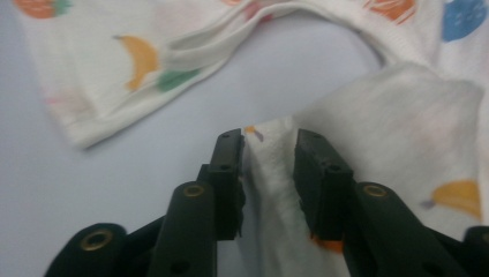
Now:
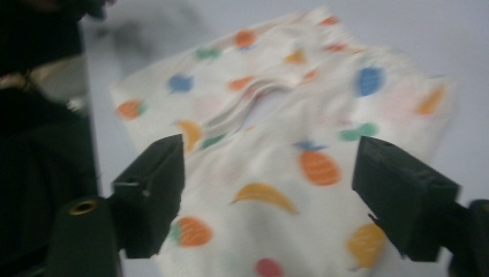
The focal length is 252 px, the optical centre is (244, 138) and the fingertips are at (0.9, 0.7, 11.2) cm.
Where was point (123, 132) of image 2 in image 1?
[23, 36]
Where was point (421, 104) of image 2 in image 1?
out of view
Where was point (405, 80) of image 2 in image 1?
out of view
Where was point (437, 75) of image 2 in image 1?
out of view
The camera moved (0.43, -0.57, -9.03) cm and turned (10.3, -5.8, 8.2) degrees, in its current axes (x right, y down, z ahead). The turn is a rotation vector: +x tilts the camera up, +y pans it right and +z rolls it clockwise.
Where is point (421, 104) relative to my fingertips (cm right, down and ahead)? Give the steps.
Same point in image 1: out of view, so can't triangulate
Estimated depth ≈ 21.4 cm
Right of the camera ≈ 15.3 cm
Down from the camera ≈ -2.9 cm
Offset = (right, down, depth) - fingertips = (15.3, -2.9, 21.4) - (0.9, 0.7, 11.2) = (14.4, -3.6, 10.2) cm
Between the fingers? no
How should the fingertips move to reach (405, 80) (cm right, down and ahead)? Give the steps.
Same point in image 1: out of view, so can't triangulate
Estimated depth ≈ 22.3 cm
Right of the camera ≈ 14.4 cm
Down from the camera ≈ -5.2 cm
Offset = (right, down, depth) - fingertips = (14.4, -5.2, 22.3) - (0.9, 0.7, 11.2) = (13.5, -5.9, 11.1) cm
Between the fingers? no
